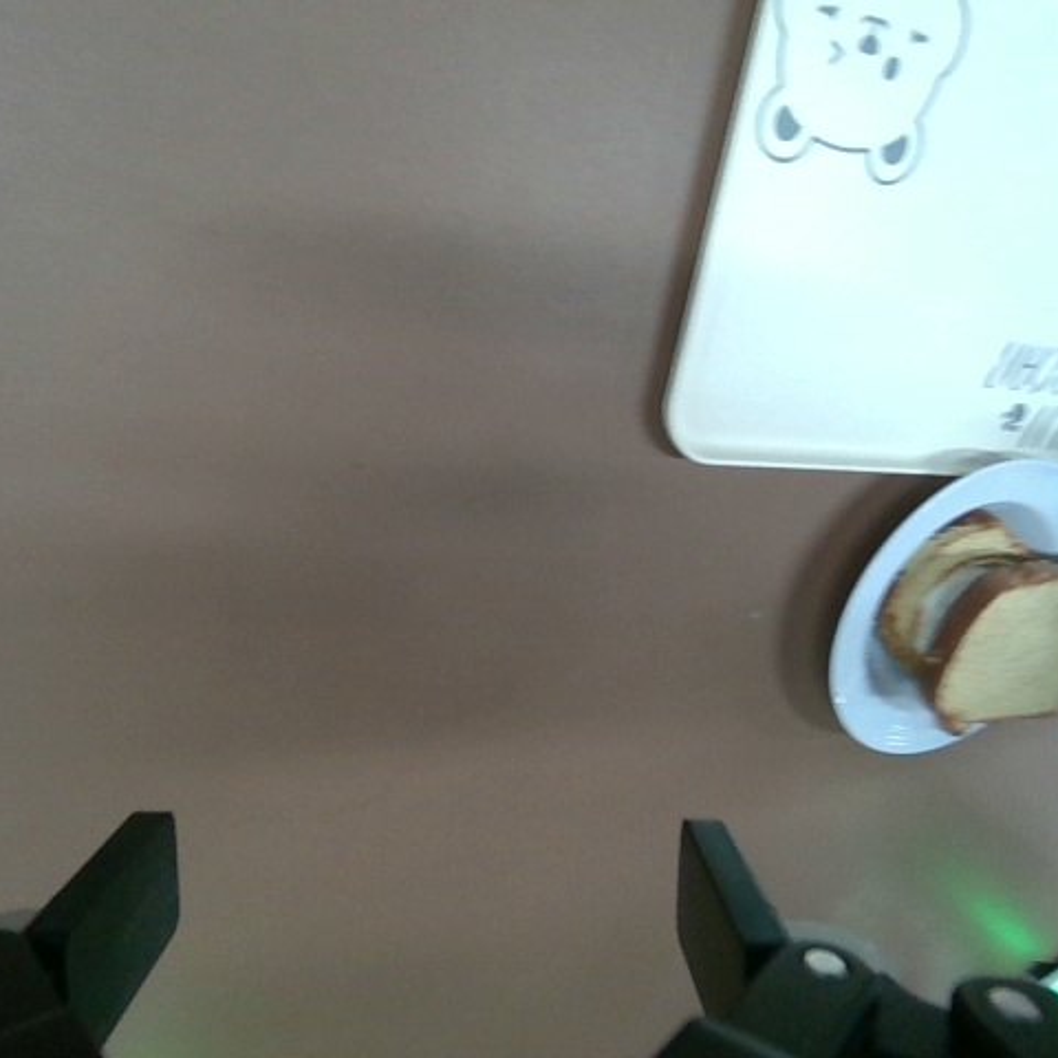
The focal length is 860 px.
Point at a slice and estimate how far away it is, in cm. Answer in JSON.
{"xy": [1012, 644], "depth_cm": 52.4}
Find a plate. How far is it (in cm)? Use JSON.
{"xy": [1037, 497], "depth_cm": 54.0}
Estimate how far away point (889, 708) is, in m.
0.583
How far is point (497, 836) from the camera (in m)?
0.540
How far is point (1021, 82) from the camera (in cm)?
44.4
